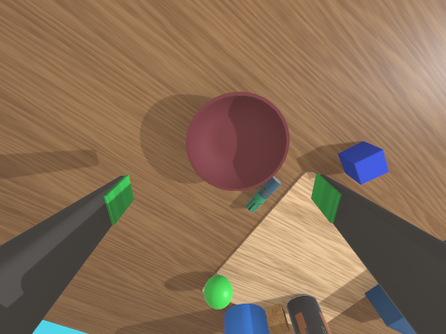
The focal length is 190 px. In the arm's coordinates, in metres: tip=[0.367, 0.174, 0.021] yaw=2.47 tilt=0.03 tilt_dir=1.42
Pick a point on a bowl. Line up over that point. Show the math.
Bowl: at (237, 141)
Going straight down, the gripper lands at: (220, 139)
Gap right in the image ≈ 0.018 m
Gap up in the image ≈ -0.002 m
Image right, in the arm's axes = (cos(yaw), sin(yaw)) = (cos(2.47), sin(2.47)) = (-0.783, 0.622)
Image up, in the arm's axes = (-sin(yaw), cos(yaw)) = (-0.622, -0.783)
Move = gap right × image right + gap up × image up = 0.018 × (-0.783, 0.622) + (-0.002) × (-0.622, -0.783) = (-0.013, 0.013) m
Target = tip + move = (0.367, 0.174) + (-0.013, 0.013) = (0.354, 0.187) m
Distance to move = √((-0.013)² + 0.013²) = 0.018 m
Lined up before the move (within 0.02 m)? 0.018 < 0.02, so yes
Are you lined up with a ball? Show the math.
Ball: at (218, 291)
Going straight down, the gripper lands at: (220, 139)
Gap right in the image ≈ -0.006 m
Gap up in the image ≈ -0.211 m
Image right, in the arm's axes = (cos(yaw), sin(yaw)) = (cos(2.47), sin(2.47)) = (-0.783, 0.622)
Image up, in the arm's axes = (-sin(yaw), cos(yaw)) = (-0.622, -0.783)
Move = gap right × image right + gap up × image up = -0.006 × (-0.783, 0.622) + (-0.211) × (-0.622, -0.783) = (0.136, 0.161) m
Target = tip + move = (0.367, 0.174) + (0.136, 0.161) = (0.503, 0.335) m
Distance to move = √(0.136² + 0.161²) = 0.211 m
Lined up (within 0.02 m)? 0.211 ≥ 0.02, so no
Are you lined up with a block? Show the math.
Block: at (277, 319)
Going straight down, the gripper lands at: (220, 139)
Gap right in the image ≈ 0.091 m
Gap up in the image ≈ -0.306 m
Image right, in the arm's axes = (cos(yaw), sin(yaw)) = (cos(2.47), sin(2.47)) = (-0.783, 0.622)
Image up, in the arm's axes = (-sin(yaw), cos(yaw)) = (-0.622, -0.783)
Move = gap right × image right + gap up × image up = 0.091 × (-0.783, 0.622) + (-0.306) × (-0.622, -0.783) = (0.119, 0.296) m
Target = tip + move = (0.367, 0.174) + (0.119, 0.296) = (0.486, 0.470) m
Distance to move = √(0.119² + 0.296²) = 0.319 m
Lined up (within 0.02 m)? 0.319 ≥ 0.02, so no
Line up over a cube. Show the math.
Cube: at (363, 162)
Going straight down, the gripper lands at: (220, 139)
Gap right in the image ≈ 0.145 m
Gap up in the image ≈ -0.018 m
Image right, in the arm's axes = (cos(yaw), sin(yaw)) = (cos(2.47), sin(2.47)) = (-0.783, 0.622)
Image up, in the arm's axes = (-sin(yaw), cos(yaw)) = (-0.622, -0.783)
Move = gap right × image right + gap up × image up = 0.145 × (-0.783, 0.622) + (-0.018) × (-0.622, -0.783) = (-0.102, 0.104) m
Target = tip + move = (0.367, 0.174) + (-0.102, 0.104) = (0.265, 0.278) m
Distance to move = √((-0.102)² + 0.104²) = 0.146 m
Lined up before the move (within 0.02 m)? 0.146 ≥ 0.02, so no
